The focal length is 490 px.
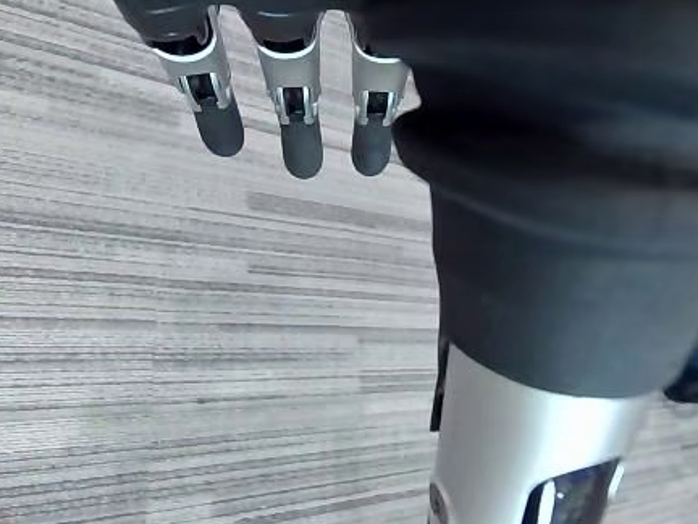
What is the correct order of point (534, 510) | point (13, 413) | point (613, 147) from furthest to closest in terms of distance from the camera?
1. point (13, 413)
2. point (534, 510)
3. point (613, 147)

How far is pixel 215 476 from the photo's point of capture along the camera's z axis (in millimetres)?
616

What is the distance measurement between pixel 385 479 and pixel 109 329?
1.375 ft

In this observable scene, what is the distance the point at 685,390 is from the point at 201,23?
128.8 centimetres

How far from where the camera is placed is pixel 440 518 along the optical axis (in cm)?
10.1

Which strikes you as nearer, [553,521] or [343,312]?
[553,521]

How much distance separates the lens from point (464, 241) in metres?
0.068

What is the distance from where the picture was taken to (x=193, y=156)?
2.150 feet

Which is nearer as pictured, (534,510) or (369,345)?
(534,510)

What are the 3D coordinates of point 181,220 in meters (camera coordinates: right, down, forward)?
(-0.210, -0.053, 0.637)

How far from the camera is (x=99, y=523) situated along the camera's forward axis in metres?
0.559

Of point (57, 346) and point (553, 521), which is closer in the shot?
point (553, 521)

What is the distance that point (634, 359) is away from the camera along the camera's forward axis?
0.068m

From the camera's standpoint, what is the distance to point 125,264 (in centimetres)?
60.3

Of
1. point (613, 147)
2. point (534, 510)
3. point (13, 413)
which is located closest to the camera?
point (613, 147)

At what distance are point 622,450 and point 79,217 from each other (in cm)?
62.1

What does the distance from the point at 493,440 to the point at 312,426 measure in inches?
24.73

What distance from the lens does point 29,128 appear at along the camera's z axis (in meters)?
0.576

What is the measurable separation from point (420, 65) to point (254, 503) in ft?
2.178

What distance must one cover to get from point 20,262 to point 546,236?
623mm

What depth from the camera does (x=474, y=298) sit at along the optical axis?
71 mm

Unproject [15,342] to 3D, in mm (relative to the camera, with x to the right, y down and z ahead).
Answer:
(-345, 82, 548)

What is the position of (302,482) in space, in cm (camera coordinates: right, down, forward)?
(-5.8, 28.5, 66.2)
